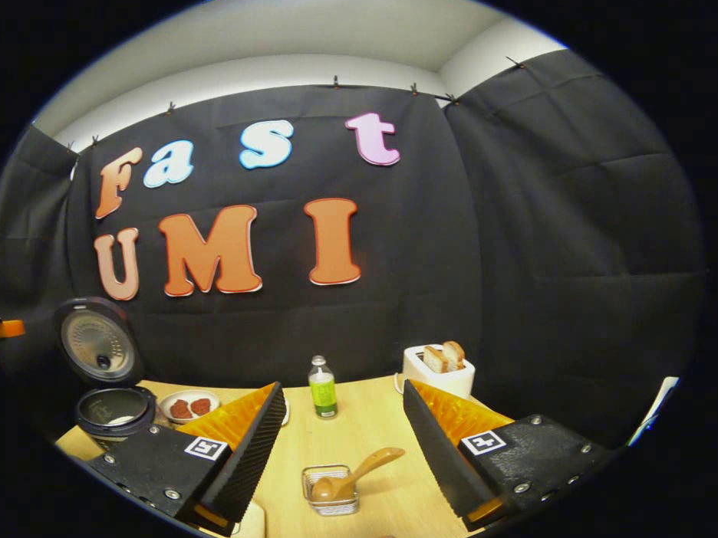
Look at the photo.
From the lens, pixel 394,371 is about 82.7 cm away.
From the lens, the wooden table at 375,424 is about 48.8 cm away.
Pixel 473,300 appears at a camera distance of 88.3 cm.
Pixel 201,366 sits 68.7 cm from the camera.
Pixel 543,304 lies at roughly 63.5 cm from the camera.
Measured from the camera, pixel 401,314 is 82.3 cm away.
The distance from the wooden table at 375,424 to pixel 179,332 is 72.5 cm.
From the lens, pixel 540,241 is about 64.5 cm away.
